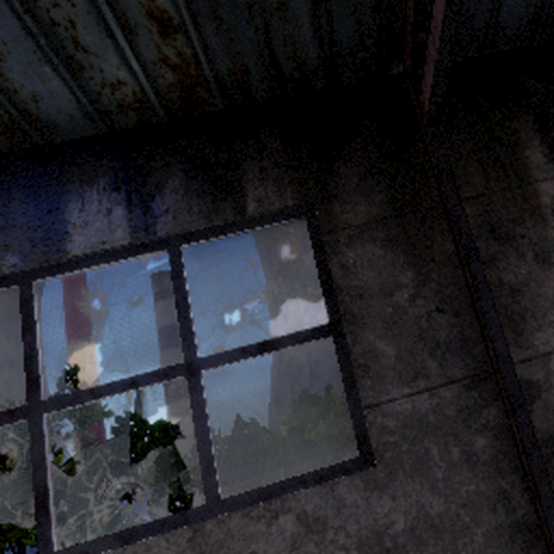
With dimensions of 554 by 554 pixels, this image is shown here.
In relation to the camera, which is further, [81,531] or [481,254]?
[81,531]

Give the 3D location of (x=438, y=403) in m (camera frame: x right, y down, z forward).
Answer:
(1.23, 0.94, 5.27)

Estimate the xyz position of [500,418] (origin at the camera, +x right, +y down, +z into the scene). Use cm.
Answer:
(169, 106, 518)

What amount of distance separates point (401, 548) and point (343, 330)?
5.16 ft

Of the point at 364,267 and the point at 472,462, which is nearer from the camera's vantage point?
the point at 472,462

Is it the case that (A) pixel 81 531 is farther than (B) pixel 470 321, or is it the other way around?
(A) pixel 81 531

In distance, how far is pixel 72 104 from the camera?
5.72 m

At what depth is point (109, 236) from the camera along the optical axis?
5909 mm

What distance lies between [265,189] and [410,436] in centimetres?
225

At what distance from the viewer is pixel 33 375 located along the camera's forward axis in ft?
19.0

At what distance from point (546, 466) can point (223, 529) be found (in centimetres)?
231

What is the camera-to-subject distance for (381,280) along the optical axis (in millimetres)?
5539

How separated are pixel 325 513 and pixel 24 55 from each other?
12.5ft

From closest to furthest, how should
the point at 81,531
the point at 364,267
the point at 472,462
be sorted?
the point at 472,462 → the point at 364,267 → the point at 81,531

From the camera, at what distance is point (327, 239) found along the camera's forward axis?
18.6ft

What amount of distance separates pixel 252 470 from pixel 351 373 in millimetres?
22530

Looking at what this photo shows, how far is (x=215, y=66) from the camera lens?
5502 mm

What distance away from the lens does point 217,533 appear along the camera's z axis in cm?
530

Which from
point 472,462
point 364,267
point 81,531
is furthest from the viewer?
point 81,531

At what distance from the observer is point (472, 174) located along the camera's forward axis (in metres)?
5.63

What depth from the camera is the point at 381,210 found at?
567 cm

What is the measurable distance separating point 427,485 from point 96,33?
155 inches

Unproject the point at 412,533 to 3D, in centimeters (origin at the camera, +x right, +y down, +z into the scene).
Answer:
(99, 177, 511)
